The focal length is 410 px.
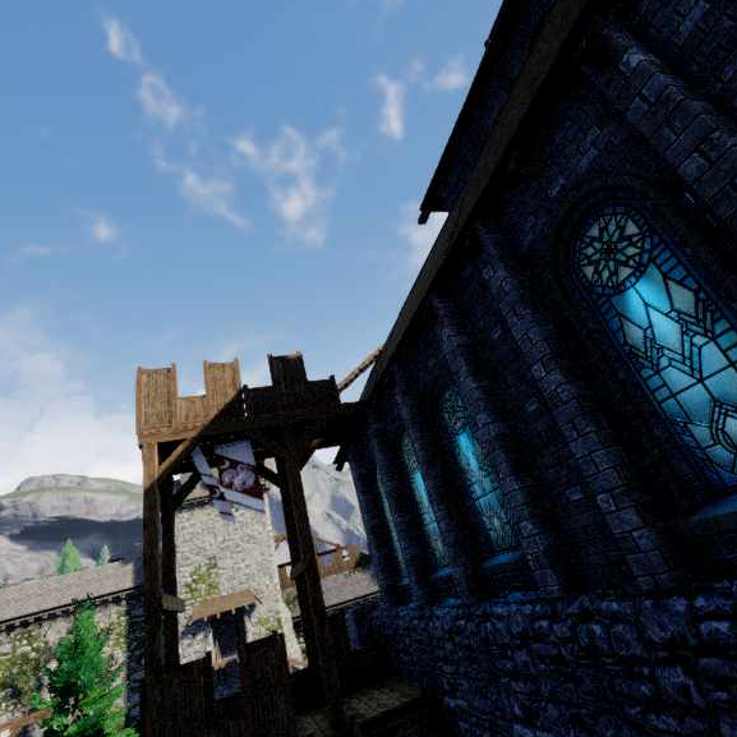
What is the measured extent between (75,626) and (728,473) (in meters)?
30.0

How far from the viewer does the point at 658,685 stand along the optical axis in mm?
4528

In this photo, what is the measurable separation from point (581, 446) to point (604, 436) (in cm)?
31

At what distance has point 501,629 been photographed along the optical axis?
7.45 m

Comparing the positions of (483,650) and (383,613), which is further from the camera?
(383,613)

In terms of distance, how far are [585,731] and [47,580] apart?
1904 inches

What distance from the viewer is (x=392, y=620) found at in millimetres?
13331

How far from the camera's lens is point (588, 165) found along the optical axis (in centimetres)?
536

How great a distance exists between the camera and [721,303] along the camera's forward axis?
4.17 metres

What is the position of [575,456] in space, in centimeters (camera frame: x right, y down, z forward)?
(284, 121, 557)

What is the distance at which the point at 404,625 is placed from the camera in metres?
12.1

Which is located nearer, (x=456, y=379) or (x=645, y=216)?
(x=645, y=216)

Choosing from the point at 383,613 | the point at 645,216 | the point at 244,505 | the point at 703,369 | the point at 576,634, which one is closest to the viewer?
the point at 703,369

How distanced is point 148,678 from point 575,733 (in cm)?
861

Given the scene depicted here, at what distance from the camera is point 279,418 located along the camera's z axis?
512 inches

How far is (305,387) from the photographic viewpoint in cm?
1377

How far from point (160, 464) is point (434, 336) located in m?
9.06

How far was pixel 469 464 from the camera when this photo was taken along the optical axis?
9048mm

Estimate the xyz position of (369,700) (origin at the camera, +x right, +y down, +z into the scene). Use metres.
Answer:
(0.04, 8.88, 11.13)

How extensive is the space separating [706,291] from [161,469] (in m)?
12.3

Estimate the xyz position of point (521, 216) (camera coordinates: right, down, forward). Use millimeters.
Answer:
(2522, -2501, 6612)

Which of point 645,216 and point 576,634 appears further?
point 576,634

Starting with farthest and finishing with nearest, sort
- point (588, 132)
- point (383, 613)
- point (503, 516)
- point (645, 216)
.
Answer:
point (383, 613) → point (503, 516) → point (588, 132) → point (645, 216)
